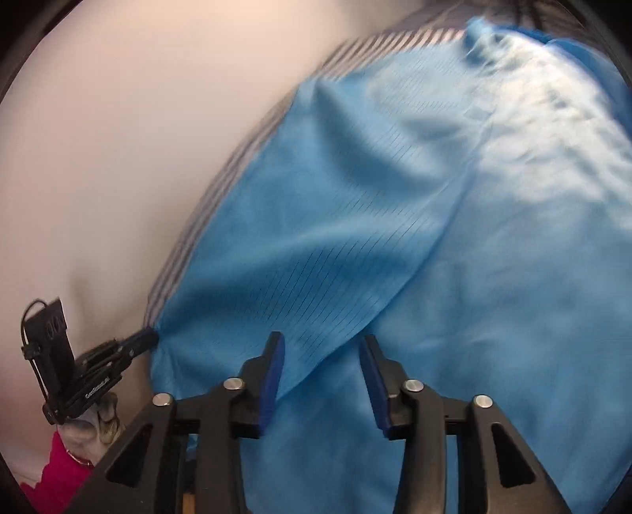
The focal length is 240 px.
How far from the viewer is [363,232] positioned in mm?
162

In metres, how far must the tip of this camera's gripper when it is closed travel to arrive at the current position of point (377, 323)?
0.040

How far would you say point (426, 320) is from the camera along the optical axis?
130 mm

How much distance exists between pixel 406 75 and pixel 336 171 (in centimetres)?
20.7

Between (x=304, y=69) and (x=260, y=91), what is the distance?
13.1cm

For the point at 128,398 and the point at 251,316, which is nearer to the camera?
the point at 251,316

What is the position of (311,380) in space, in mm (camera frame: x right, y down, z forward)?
(-4, 72, 152)

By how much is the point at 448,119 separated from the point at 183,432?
28.5 centimetres

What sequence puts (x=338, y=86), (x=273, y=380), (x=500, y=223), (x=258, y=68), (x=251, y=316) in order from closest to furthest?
(x=273, y=380), (x=500, y=223), (x=251, y=316), (x=338, y=86), (x=258, y=68)

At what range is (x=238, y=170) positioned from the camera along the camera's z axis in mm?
319

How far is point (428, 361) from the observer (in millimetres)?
120

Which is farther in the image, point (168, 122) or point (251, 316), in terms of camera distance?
point (168, 122)

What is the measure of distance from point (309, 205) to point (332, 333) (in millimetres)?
108

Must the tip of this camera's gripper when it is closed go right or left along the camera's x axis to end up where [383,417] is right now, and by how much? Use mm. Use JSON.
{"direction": "right", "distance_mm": 21}

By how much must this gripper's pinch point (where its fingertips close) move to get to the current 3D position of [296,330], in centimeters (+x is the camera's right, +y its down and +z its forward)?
(-1.6, 0.4, 3.7)

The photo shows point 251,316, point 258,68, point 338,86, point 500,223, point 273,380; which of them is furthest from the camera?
point 258,68

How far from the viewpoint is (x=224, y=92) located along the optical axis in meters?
0.319

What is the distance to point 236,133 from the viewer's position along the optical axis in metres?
0.373

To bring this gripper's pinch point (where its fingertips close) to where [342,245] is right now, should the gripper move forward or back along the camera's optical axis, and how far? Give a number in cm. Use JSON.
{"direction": "forward", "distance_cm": 3.4}

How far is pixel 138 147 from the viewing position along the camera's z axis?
26.2cm

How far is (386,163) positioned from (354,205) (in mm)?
48

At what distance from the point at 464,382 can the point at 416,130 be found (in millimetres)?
207

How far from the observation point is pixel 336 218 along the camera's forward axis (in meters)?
0.185

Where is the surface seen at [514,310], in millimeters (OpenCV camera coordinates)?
(110, 22, 101)

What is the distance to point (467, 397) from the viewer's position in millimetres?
99

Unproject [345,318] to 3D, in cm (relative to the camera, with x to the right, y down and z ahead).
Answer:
(1.8, 3.0, 15.4)

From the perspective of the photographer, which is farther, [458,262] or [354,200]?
[354,200]
